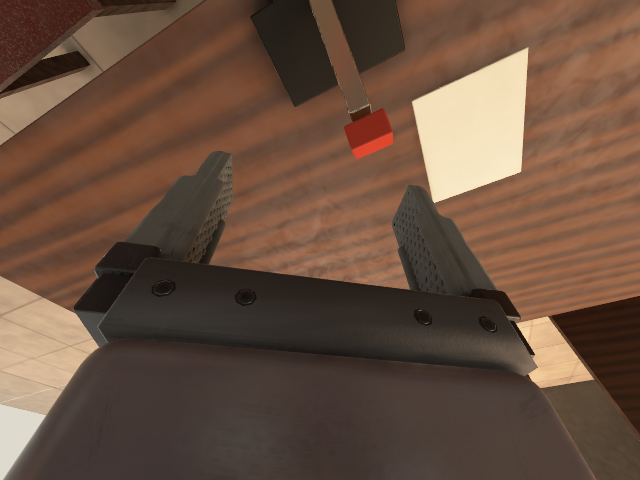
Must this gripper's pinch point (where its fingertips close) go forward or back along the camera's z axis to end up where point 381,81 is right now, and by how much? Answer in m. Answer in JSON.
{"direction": "forward", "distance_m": 0.167}

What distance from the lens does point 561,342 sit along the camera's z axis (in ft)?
8.003

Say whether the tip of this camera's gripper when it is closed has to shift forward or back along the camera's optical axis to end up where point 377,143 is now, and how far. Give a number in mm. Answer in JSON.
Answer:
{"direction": "forward", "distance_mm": 64}

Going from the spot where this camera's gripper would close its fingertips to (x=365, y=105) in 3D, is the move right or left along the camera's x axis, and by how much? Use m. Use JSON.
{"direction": "right", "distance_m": 0.037}

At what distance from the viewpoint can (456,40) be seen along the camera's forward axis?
0.961 ft

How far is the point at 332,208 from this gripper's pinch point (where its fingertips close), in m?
0.291

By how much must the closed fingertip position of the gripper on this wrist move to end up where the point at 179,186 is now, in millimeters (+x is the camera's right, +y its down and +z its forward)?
(-55, 6, -46)

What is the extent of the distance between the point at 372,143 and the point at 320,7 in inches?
4.89

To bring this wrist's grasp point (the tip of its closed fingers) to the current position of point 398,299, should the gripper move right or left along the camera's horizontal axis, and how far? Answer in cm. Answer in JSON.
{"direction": "right", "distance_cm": 2.1}

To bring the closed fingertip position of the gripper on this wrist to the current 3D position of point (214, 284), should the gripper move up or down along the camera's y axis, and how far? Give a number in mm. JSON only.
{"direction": "down", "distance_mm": 38}

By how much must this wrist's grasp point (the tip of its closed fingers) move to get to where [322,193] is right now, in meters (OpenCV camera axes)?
(0.004, -0.046, 0.269)

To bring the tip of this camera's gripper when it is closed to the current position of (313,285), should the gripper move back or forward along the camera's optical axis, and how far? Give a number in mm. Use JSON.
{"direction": "back", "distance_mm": 84}

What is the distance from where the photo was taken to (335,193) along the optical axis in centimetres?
42.1

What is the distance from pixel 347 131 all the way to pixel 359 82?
0.041m

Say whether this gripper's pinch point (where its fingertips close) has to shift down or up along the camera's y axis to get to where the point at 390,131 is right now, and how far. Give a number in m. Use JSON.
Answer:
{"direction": "up", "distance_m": 0.056}

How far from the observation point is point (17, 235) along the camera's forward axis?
45.8 cm

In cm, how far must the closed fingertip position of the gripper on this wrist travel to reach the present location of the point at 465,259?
8.2

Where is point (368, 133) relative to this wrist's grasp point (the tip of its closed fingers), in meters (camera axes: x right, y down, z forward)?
(0.038, -0.056, 0.058)

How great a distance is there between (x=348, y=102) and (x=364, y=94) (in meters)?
0.014

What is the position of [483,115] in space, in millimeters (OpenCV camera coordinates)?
(210, -160, 345)
